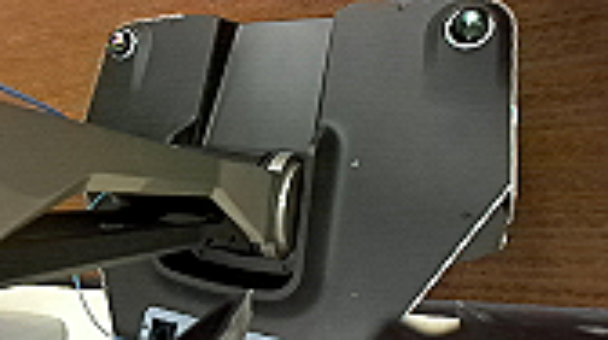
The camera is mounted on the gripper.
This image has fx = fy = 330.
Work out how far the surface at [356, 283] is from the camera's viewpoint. 39.4 cm
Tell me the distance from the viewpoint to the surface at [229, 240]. 31.1 cm
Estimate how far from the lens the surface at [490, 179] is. 37.4 cm
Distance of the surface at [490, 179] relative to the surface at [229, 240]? 29.6 cm
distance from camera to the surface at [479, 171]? 37.9 cm
